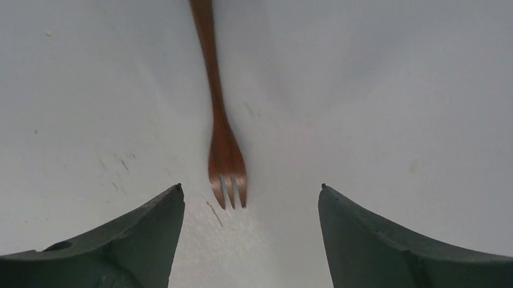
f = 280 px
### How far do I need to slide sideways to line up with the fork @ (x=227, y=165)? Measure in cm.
left by 1.5 cm

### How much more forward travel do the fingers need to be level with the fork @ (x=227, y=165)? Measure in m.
0.030 m

